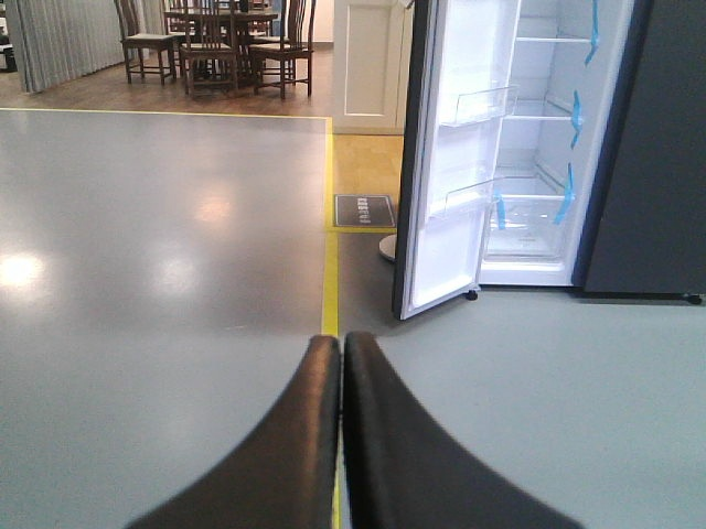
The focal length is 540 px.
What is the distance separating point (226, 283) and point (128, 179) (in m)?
1.418

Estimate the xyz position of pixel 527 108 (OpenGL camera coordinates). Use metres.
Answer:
(0.750, 0.527, -2.181)

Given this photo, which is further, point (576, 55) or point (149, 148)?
point (149, 148)

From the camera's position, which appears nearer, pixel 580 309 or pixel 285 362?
pixel 285 362

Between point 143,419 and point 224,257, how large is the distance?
2.981ft

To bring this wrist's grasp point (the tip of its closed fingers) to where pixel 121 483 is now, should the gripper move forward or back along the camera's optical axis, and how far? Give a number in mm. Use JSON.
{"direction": "forward", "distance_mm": 1075}

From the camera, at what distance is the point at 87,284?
6.500 feet

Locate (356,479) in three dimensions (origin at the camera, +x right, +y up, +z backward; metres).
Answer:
(0.003, -0.043, -0.098)

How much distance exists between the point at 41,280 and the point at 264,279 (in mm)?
810

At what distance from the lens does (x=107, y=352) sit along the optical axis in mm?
1625

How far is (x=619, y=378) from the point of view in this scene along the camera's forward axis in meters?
1.547

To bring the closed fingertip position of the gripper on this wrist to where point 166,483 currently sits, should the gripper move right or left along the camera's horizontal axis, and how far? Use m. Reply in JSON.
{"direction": "left", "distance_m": 0.379}

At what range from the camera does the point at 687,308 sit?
6.277ft

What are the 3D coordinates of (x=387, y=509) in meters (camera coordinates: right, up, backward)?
(0.006, -0.031, -0.064)

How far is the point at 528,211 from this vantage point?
194.0 cm

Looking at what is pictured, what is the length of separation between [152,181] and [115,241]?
2.666ft

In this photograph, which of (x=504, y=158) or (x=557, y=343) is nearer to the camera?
(x=557, y=343)

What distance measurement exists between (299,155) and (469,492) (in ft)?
11.711

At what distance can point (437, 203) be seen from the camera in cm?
160.2

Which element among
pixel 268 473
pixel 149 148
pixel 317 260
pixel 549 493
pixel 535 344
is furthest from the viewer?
pixel 149 148

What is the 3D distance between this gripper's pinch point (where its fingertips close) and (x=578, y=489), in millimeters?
1305

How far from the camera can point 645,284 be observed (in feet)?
6.272

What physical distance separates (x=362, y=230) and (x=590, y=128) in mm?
1031

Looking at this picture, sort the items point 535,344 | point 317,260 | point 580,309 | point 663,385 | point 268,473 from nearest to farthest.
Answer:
point 268,473, point 663,385, point 535,344, point 580,309, point 317,260

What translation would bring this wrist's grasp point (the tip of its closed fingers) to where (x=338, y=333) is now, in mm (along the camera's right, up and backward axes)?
(-5, -264, -1599)

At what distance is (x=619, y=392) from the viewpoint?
149.2 centimetres

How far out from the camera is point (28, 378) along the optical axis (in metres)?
1.507
